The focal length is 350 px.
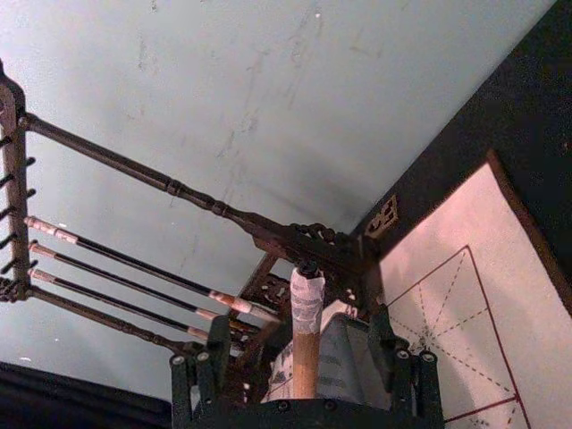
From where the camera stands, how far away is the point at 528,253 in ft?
0.629

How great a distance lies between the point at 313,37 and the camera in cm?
30.1

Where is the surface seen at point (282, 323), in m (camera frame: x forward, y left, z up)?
(0.366, 0.001, -0.113)

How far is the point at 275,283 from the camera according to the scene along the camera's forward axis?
13.78 inches

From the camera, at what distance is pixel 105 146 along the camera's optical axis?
40.7 centimetres

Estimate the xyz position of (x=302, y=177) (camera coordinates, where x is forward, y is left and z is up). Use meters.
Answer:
(0.401, -0.021, 0.043)

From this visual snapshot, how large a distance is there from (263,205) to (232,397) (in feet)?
0.812

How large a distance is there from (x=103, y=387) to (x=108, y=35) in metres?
0.920

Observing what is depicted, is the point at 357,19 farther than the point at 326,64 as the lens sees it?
No

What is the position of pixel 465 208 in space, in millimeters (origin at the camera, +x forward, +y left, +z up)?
(255, -132, 5)

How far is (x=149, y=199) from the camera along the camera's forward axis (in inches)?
17.97

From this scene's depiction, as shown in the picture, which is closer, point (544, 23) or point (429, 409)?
point (429, 409)

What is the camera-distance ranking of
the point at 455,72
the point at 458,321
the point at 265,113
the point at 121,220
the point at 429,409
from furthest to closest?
the point at 121,220, the point at 265,113, the point at 455,72, the point at 458,321, the point at 429,409

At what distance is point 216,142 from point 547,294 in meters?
0.317

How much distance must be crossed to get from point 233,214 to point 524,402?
0.222 m

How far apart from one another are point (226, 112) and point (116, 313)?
514 mm

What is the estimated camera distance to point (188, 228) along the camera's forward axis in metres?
0.483

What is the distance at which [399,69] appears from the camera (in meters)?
0.309

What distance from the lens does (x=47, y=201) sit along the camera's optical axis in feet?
1.582

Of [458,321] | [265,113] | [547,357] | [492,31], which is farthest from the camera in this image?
[265,113]

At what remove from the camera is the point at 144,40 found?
320mm

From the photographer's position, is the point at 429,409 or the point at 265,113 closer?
the point at 429,409

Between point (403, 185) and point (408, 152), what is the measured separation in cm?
3.5
